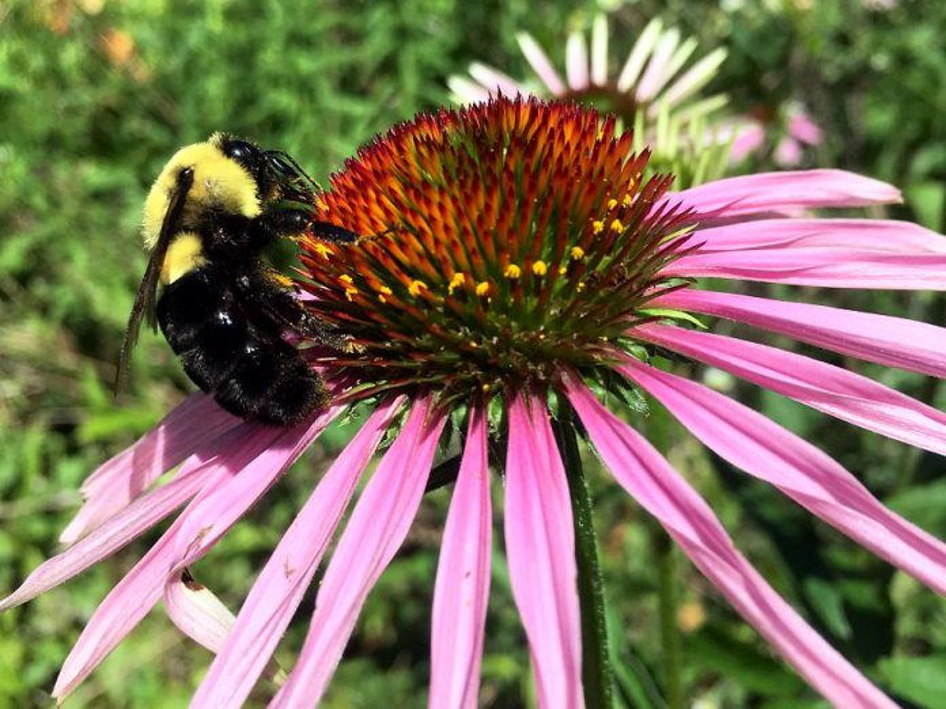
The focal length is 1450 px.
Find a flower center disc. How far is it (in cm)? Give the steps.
Location: (492, 246)
Opposite edges: (310, 292), (688, 213)
Size in pixels = sqrt((688 - 310)^2 + (292 - 213)^2) = 386 px
True size ≈ 3.3 cm
Depth = focal length * true size / size in pixels = 1450 * 3.3 / 386 = 12.4 cm
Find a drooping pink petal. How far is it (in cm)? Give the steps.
Location: (718, 554)
Opposite edges: (566, 386), (862, 706)
Size in pixels = sqrt((862 - 566)^2 + (706 - 386)^2) = 436 px
True size ≈ 2.9 cm
Depth = focal length * true size / size in pixels = 1450 * 2.9 / 436 = 9.6 cm
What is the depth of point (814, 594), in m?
0.150
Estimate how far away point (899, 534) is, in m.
0.098
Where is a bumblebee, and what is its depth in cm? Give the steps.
Location: (233, 277)
Opposite edges: (211, 136), (254, 419)
Size in pixels = sqrt((254 - 211)^2 + (419 - 136)^2) = 286 px
True size ≈ 2.4 cm
Depth = focal length * true size / size in pixels = 1450 * 2.4 / 286 = 12.2 cm
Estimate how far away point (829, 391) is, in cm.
10.7
